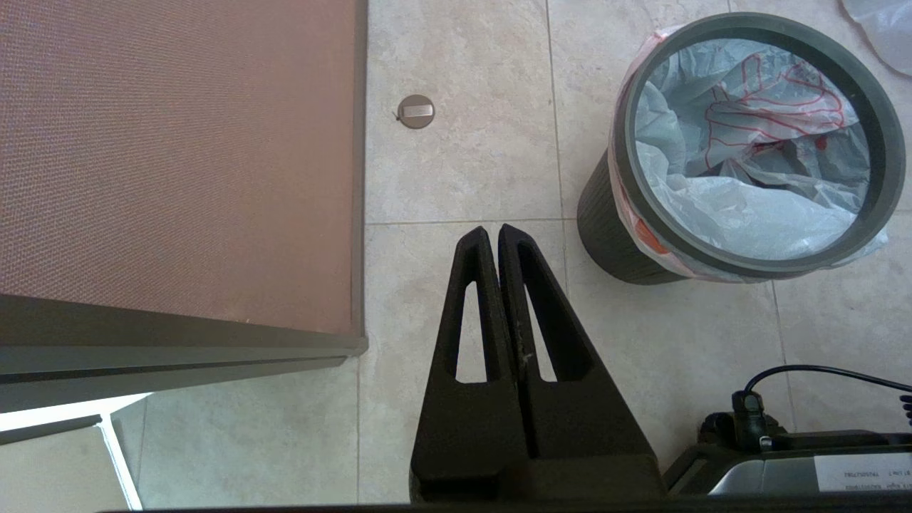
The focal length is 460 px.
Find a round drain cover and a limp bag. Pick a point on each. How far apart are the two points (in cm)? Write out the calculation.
Round drain cover: pixel (416, 107), depth ≈ 72.9 cm
Limp bag: pixel (752, 147), depth ≈ 50.8 cm
Offset across the image ≈ 40.8 cm
Depth offset = 72.9 - 50.8 = 22.1 cm
Distance = √(offset across the image² + depth offset²) = √(40.8² + 22.1²) = 46.4 cm
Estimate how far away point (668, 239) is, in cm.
40.3
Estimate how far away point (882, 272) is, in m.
0.665
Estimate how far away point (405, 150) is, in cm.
71.8
